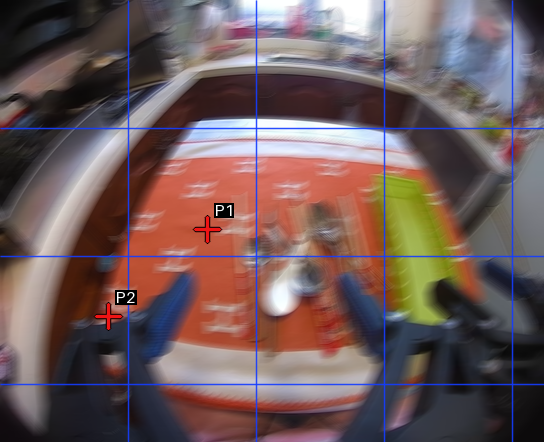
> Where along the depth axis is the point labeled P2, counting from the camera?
Approximately 0.22 metres.
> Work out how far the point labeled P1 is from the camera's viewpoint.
Approximately 0.33 metres.
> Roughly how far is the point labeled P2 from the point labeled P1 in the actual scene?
About 0.22 metres, straight-line.
